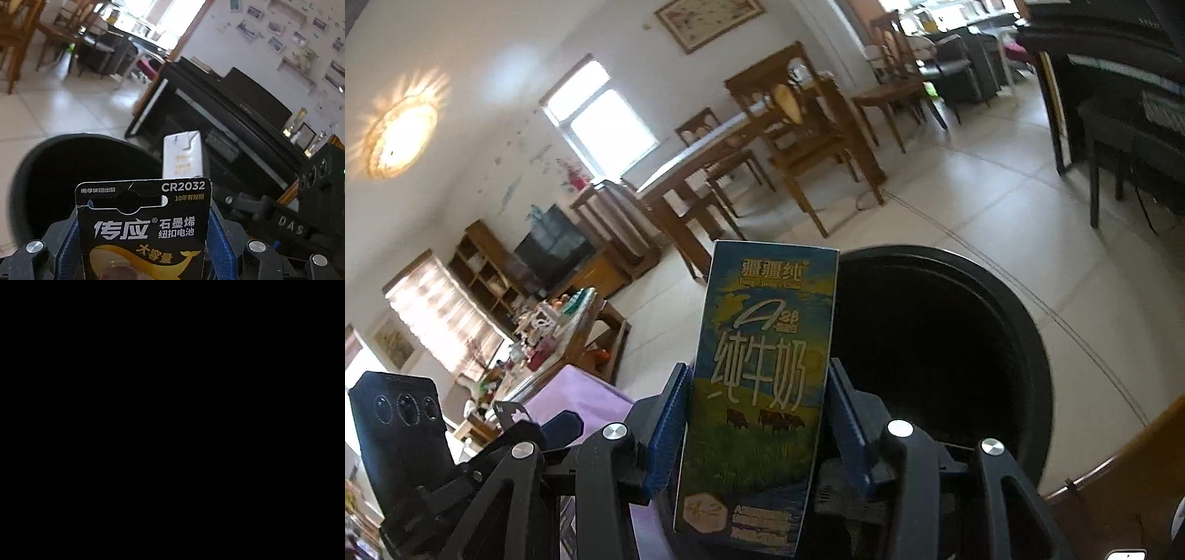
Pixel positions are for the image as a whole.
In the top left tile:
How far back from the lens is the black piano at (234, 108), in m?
The depth is 1.557 m.

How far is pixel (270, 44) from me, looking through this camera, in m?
It's about 1.820 m away.

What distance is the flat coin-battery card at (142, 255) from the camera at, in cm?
Estimated at 9.6 cm.

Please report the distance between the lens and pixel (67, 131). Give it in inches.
It's roughly 57.9 in from the lens.

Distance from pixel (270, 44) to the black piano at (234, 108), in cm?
About 85.2 cm.

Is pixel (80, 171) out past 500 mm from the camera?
No

